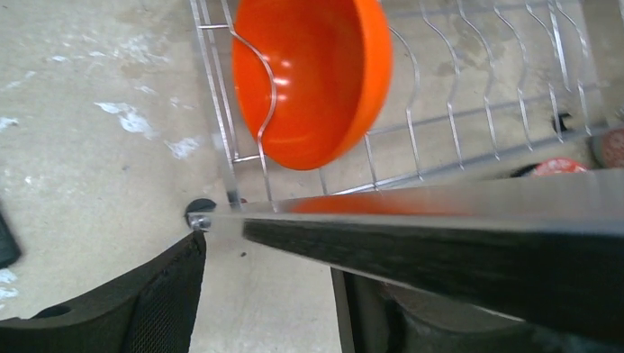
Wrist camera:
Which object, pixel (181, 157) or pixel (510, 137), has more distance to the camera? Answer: Pixel (510, 137).
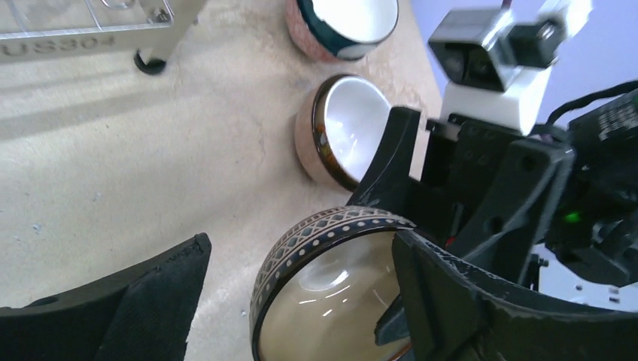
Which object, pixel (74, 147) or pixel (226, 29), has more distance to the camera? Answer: Pixel (226, 29).
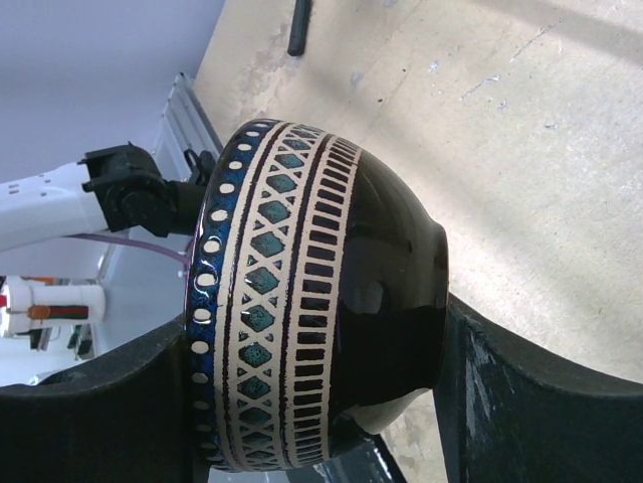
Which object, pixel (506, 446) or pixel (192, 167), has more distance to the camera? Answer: Pixel (192, 167).
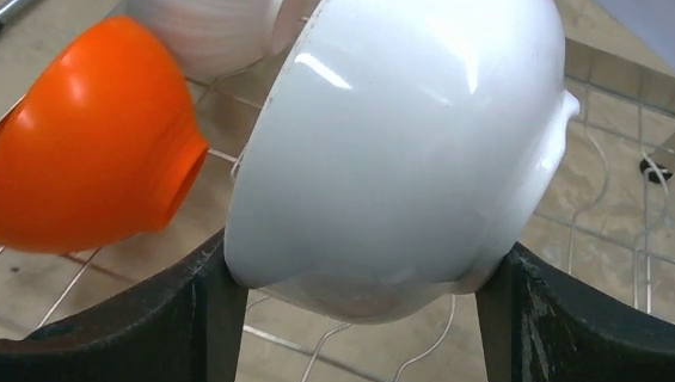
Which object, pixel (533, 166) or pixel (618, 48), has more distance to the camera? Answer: Pixel (618, 48).
